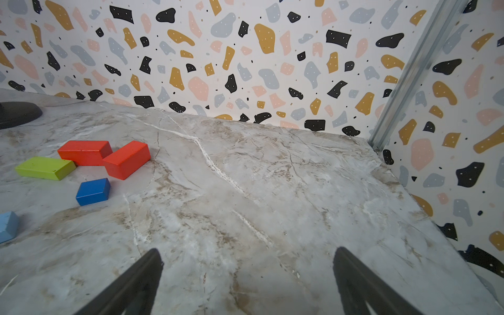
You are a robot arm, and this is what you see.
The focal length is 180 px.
From the fingertips, the distance to the lime-green block comes to 35.3 cm.
The fingertips would draw even with the blue cube @ (93, 192) after a forward move of 13.0 cm.
Relative to the gripper, the blue cube @ (93, 192) is on the left.
